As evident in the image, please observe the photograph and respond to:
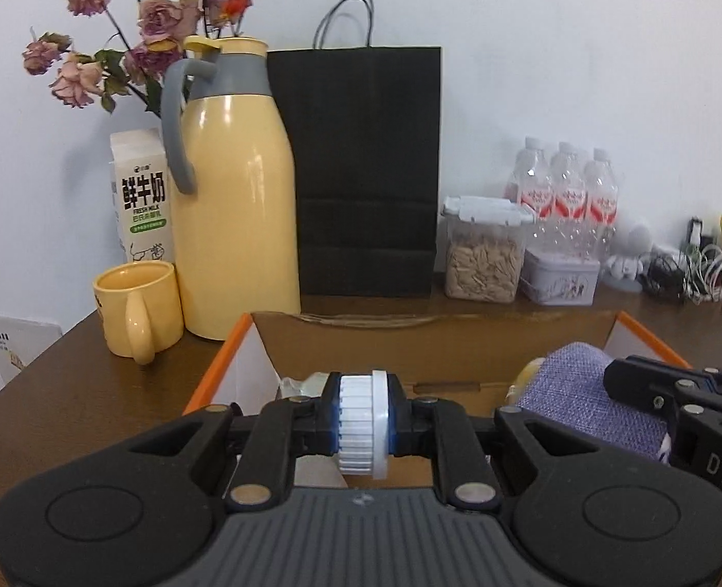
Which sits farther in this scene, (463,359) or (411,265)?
(411,265)

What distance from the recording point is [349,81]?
425 mm

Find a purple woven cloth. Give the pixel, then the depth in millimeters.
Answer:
(572,391), 186 millimeters

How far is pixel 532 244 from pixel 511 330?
286 millimetres

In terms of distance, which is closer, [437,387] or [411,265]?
[437,387]

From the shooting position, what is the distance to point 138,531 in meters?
0.04

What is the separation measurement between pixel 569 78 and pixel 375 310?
1.607 ft

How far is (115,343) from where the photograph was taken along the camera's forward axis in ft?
1.11

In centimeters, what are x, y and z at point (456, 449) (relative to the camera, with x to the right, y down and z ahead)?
(2.0, 3.4, 7.6)

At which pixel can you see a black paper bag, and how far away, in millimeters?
[361, 170], 464 millimeters

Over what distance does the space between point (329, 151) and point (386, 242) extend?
0.449 ft

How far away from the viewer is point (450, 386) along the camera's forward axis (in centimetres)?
31.6

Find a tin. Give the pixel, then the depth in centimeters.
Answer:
(560, 281), 47.5 centimeters

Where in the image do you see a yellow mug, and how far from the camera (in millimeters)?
[135,309], 305 millimeters

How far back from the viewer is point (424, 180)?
45.8 cm

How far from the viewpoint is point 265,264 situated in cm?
37.9

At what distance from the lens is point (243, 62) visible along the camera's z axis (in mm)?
319

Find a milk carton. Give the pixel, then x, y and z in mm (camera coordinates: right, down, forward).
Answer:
(141, 201), at (-278, -116, 420)

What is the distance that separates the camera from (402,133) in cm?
44.0

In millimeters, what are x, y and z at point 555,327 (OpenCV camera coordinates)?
(166, 30, 297)

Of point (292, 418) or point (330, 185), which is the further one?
point (330, 185)

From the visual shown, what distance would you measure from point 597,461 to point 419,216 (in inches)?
17.12

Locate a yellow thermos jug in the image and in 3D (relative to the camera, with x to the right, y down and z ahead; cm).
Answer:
[236, 212], at (-11.8, -7.6, 34.5)
